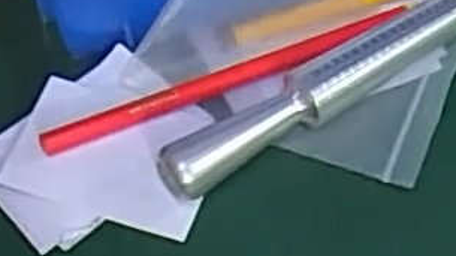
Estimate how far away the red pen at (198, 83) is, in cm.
35.3
